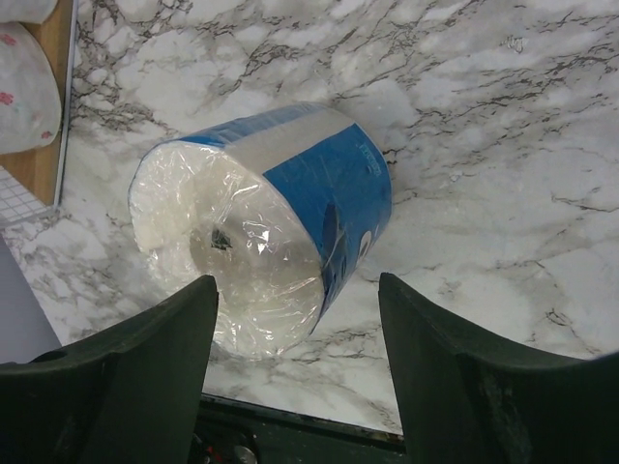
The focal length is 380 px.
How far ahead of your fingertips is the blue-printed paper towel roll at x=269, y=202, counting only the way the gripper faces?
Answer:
0.019m
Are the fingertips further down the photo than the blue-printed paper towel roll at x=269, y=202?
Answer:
yes
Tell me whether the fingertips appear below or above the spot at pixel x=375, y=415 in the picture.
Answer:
above
